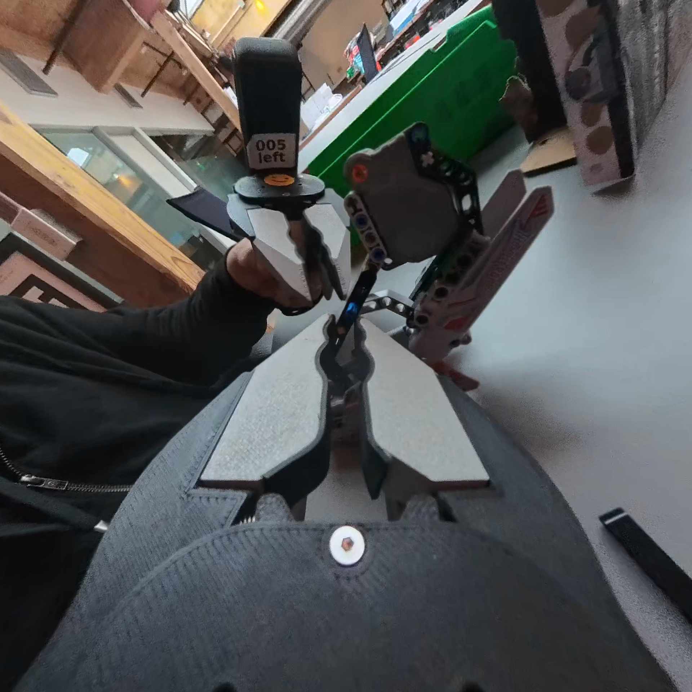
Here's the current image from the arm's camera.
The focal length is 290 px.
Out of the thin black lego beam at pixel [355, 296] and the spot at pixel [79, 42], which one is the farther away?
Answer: spot at pixel [79, 42]
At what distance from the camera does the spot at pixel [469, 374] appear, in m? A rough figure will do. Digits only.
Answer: 0.18
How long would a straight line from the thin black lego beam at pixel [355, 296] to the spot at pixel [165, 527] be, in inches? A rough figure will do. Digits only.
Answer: 4
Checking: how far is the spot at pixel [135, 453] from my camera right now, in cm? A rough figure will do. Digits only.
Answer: 29
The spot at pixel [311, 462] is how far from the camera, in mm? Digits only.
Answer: 70
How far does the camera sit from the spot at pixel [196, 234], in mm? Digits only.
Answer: 4296
